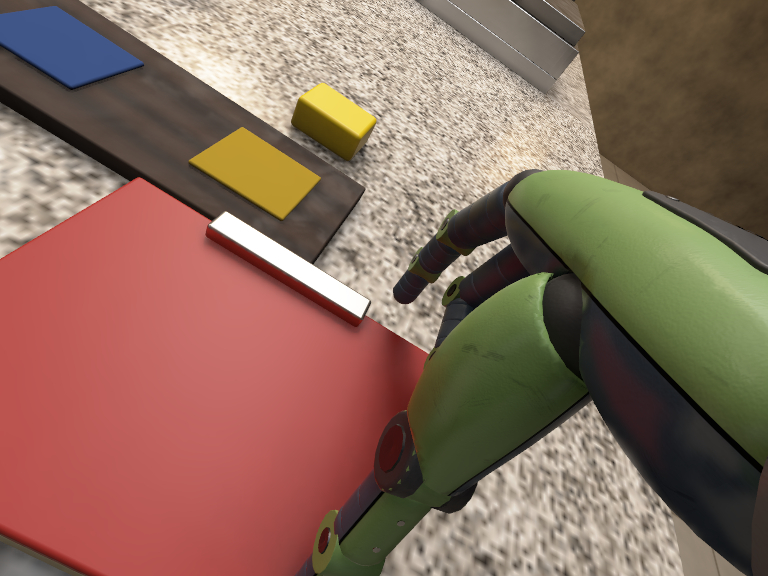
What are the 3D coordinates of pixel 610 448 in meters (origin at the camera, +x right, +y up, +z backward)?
(0.206, -0.146, -0.365)

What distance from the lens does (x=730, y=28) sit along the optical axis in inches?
139.51

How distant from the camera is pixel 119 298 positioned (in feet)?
0.538

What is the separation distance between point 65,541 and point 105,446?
0.088 feet

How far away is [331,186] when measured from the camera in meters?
0.377

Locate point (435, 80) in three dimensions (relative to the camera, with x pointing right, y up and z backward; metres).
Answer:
(0.091, 0.367, -0.710)

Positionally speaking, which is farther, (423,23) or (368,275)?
(423,23)

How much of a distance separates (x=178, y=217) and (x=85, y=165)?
0.493 ft

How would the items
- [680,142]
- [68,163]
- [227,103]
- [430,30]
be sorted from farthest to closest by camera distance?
[680,142] > [430,30] > [227,103] > [68,163]

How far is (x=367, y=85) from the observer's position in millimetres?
573

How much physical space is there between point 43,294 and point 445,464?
0.523 ft

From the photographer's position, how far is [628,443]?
0.060 meters

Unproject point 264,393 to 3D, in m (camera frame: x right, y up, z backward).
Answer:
(-0.050, -0.044, -0.168)

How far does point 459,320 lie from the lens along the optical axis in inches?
6.51

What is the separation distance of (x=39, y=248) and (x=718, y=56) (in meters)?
5.207

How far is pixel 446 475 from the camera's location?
0.306 feet

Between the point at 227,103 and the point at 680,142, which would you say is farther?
the point at 680,142

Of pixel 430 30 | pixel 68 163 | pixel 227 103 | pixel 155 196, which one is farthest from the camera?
pixel 430 30

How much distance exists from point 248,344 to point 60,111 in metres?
0.251

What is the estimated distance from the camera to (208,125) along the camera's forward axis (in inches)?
13.69

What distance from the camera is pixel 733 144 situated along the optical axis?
13.374ft

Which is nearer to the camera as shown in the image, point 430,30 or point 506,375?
point 506,375
